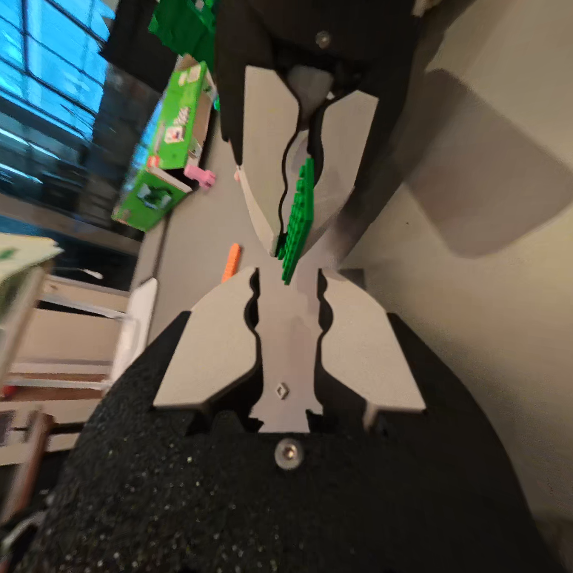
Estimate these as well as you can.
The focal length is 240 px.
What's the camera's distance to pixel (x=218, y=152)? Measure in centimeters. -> 39.1 cm
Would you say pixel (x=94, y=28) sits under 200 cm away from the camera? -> No
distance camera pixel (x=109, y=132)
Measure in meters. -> 3.481 m
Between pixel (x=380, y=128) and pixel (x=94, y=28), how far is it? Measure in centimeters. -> 529.7 cm
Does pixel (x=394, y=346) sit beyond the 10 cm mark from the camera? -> No
